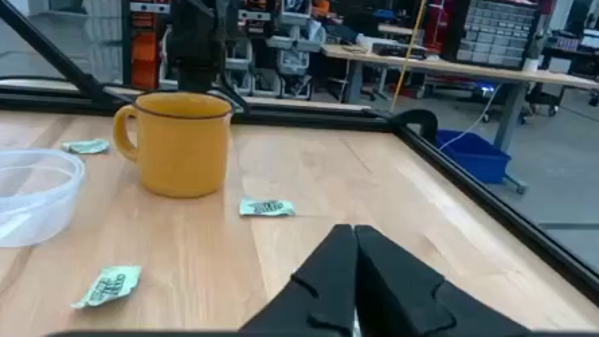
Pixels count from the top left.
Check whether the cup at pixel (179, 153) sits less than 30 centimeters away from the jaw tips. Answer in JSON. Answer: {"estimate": false}
